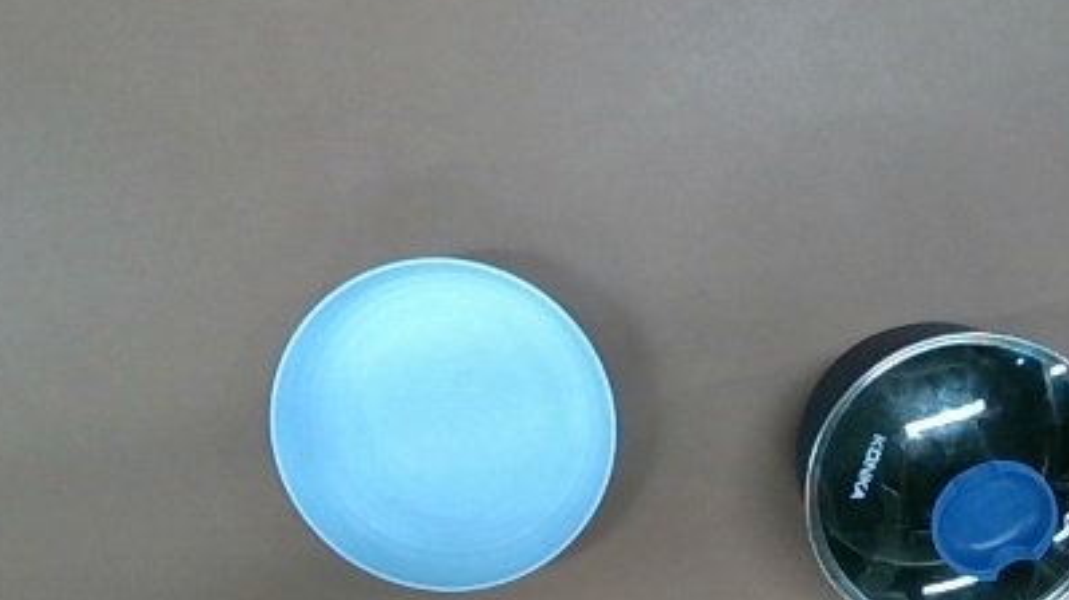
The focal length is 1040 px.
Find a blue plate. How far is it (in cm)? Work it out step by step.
Location: (443, 427)
Endpoints: (271, 424), (614, 424)
Apparent size = 614 − 271 = 343 px
True size ≈ 19.8 cm
Distance = focal length × true size / apparent size = 1040 × 19.8 / 343 = 60.0 cm
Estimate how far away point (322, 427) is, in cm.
61.5
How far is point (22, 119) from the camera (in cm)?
58.6
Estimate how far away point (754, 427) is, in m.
0.63
